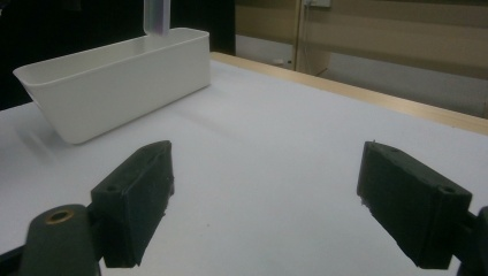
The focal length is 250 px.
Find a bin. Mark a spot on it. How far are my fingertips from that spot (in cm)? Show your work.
Where the fingertips would meet: at (263, 152), depth ~ 11.2 cm
Bin: at (115, 91), depth ~ 34.8 cm
Forward = object depth - fingertip depth = 34.8 - 11.2 = 23.6 cm
Right of the fingertips ~ -18.8 cm
Down from the fingertips ~ -7.1 cm
Straight-line distance = sqrt(forward**2 + right**2 + down**2) = sqrt(23.6**2 + (-18.8)**2 + (-7.1)**2) = 31.0 cm
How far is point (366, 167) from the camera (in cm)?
9.2
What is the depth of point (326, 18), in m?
1.629
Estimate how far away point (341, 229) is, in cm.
22.8
